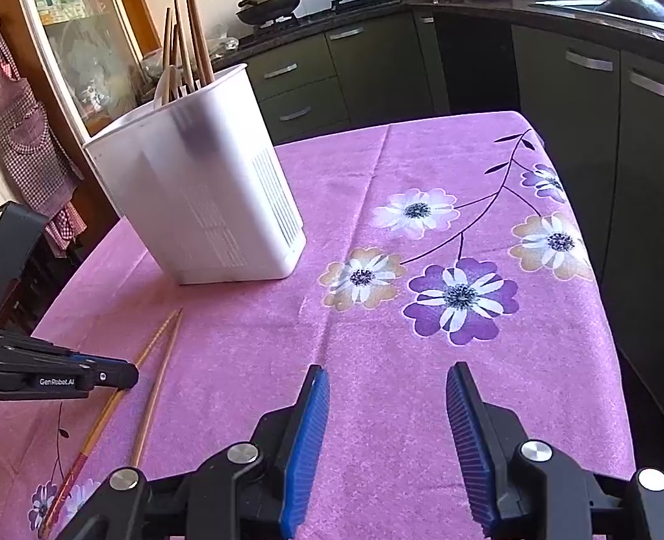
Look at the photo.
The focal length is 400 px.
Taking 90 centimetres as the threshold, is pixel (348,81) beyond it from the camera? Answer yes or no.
yes
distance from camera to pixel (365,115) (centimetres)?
180.1 centimetres
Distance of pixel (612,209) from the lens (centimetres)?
65.9 centimetres
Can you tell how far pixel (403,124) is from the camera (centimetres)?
48.7 centimetres
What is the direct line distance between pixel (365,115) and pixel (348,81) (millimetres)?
190 millimetres
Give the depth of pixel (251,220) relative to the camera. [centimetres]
27.6 centimetres
